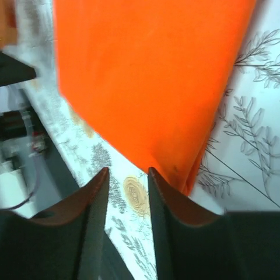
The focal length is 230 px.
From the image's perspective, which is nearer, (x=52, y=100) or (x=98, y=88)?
(x=98, y=88)

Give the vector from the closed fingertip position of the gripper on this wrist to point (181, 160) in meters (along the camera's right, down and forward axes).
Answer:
(0.035, -0.007, 0.002)

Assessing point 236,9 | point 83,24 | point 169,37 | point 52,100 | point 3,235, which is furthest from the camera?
point 52,100

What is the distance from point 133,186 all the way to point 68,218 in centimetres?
15.4

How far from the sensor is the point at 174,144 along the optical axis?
154 millimetres

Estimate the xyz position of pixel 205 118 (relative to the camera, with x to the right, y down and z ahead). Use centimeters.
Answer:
(3.7, -1.2, 13.1)

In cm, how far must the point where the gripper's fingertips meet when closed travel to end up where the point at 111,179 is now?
11.1

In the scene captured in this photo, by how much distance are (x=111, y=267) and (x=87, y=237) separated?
11.41 inches

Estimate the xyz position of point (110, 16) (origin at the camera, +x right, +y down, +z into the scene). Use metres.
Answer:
(-0.023, -0.094, 0.174)

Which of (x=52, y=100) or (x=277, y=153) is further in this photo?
(x=52, y=100)

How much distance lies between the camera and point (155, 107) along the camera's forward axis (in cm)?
16.0

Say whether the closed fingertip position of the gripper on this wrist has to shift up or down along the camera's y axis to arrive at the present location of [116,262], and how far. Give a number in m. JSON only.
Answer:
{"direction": "down", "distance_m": 0.139}

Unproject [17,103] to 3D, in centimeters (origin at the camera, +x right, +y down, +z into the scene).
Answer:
(-33.0, -9.8, 60.2)

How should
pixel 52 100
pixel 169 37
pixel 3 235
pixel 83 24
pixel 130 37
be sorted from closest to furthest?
pixel 3 235
pixel 169 37
pixel 130 37
pixel 83 24
pixel 52 100

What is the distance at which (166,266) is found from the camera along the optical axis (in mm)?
65

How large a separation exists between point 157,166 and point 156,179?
0.05m

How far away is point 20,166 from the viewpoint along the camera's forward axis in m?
0.88

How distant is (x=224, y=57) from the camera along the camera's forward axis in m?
0.12

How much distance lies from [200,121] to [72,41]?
0.17m

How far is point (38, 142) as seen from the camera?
477mm

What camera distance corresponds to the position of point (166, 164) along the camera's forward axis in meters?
0.16

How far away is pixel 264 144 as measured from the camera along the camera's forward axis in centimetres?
11.3

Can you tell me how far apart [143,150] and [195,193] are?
0.169ft

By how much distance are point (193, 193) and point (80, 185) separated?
0.23 m

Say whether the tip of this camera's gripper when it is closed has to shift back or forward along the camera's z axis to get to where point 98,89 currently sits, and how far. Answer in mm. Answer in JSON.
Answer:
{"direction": "forward", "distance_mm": 64}

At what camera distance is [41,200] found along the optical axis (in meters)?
0.65

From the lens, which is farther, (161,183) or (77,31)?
(77,31)
